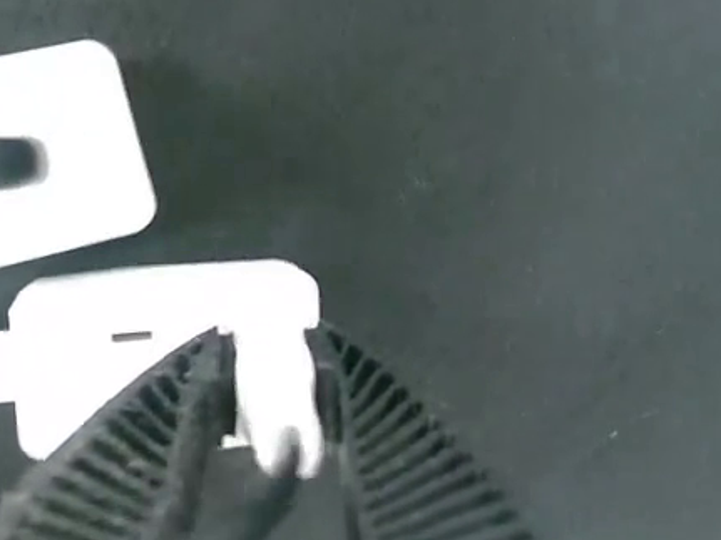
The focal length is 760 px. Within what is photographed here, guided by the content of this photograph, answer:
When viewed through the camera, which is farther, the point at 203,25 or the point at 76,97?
the point at 203,25

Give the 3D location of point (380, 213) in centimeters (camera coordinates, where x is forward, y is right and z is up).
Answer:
(14.9, 0.4, 1.1)

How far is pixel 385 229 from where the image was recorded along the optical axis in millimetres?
150

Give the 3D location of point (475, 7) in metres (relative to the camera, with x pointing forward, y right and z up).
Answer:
(0.146, 0.022, 0.050)

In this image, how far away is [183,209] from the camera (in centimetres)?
13.7

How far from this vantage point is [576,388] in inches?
6.74

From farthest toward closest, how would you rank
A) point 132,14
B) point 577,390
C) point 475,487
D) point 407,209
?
point 577,390 → point 407,209 → point 132,14 → point 475,487

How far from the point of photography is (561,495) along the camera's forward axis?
0.176 meters

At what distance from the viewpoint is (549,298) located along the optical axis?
0.165 m

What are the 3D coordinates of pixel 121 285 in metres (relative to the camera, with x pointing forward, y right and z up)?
(0.128, -0.041, -0.003)

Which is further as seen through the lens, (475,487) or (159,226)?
(159,226)

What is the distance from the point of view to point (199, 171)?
0.448 feet

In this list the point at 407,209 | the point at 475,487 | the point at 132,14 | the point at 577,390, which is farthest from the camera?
the point at 577,390

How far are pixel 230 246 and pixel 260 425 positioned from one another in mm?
39

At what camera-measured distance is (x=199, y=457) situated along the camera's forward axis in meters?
0.100

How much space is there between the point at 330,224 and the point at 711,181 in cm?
8.7

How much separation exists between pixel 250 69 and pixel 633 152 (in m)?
0.083

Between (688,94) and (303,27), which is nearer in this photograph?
(303,27)

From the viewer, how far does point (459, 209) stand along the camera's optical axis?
154 millimetres

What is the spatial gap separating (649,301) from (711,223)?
2.2 cm

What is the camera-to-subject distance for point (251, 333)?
0.403 ft

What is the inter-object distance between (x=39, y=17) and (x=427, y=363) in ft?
0.320

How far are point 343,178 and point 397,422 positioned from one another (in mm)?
56
